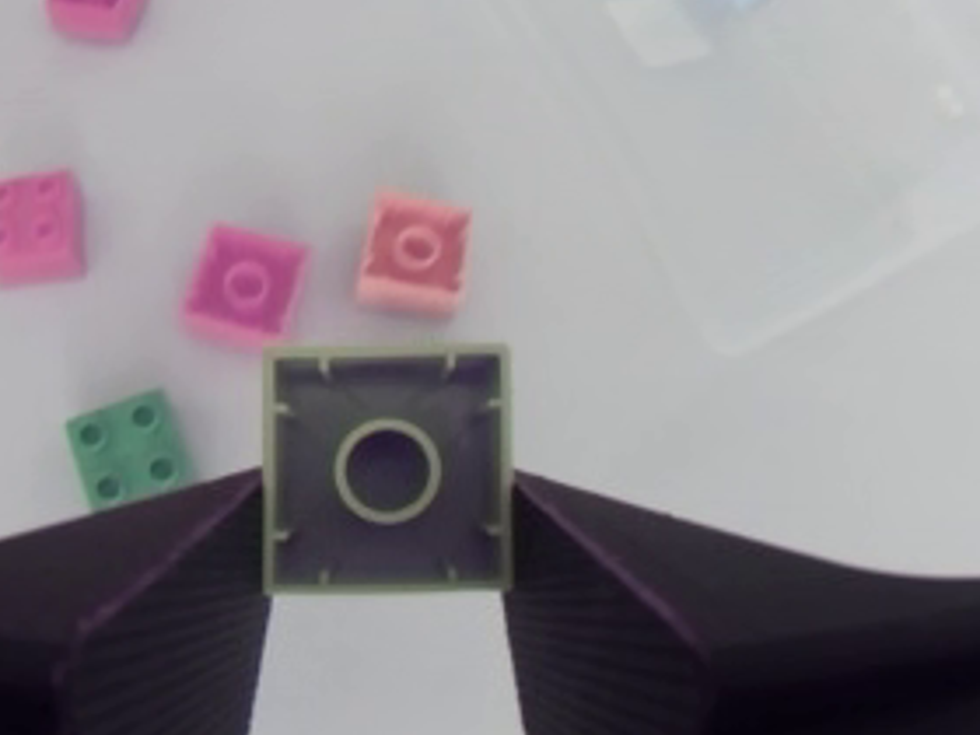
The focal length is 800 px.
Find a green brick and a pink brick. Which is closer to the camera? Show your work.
Green brick: at (124, 439), depth ~ 21.0 cm
Pink brick: at (246, 278), depth ~ 23.6 cm
Compare the depths: 21.0 < 23.6
Closer to the camera: green brick
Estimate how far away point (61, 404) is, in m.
0.231
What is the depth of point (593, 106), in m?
0.301
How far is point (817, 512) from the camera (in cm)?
24.1
